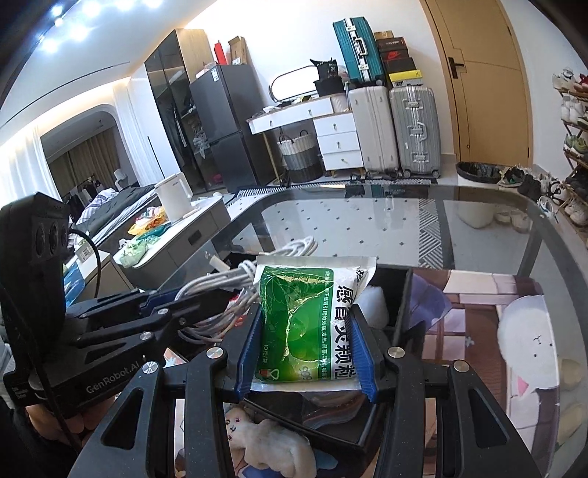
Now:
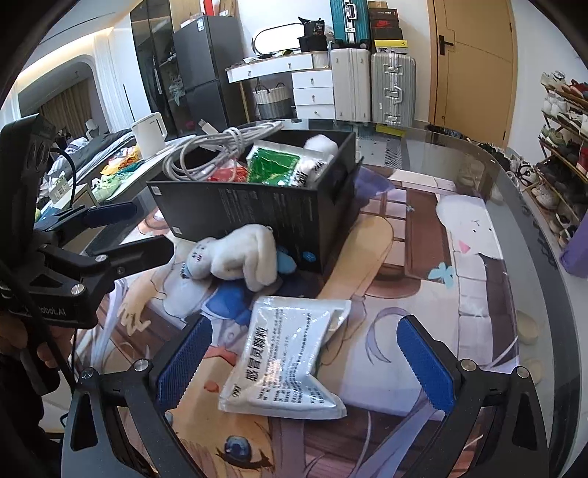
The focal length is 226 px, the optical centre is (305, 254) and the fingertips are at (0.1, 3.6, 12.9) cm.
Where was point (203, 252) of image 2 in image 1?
[233, 434]
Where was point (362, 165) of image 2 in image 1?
[412, 274]
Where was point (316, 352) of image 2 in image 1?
out of view
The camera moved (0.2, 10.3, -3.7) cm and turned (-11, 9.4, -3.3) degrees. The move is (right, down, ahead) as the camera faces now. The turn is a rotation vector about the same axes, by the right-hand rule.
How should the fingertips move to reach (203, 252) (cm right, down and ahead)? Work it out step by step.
In image 1: (233, 434)
Lens distortion: too large to triangulate
Depth by eye ~ 16.3 cm
Right of the camera ~ -7.9 cm
Down from the camera ~ -0.2 cm
From the fingertips = (right, down, depth) - fingertips = (-7.9, -0.2, 16.3) - (0.1, 3.6, 12.9) = (-8.0, -3.8, 3.4) cm
Between the fingers? no
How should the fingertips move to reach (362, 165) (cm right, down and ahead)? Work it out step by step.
In image 1: (412, 274)
Lens distortion: too large to triangulate
Depth by eye ~ 29.5 cm
Right of the camera ~ 8.1 cm
Down from the camera ~ -12.7 cm
From the fingertips = (right, down, depth) - fingertips = (8.1, -12.7, 29.5) - (0.1, 3.6, 12.9) = (8.0, -16.3, 16.6) cm
Between the fingers? no
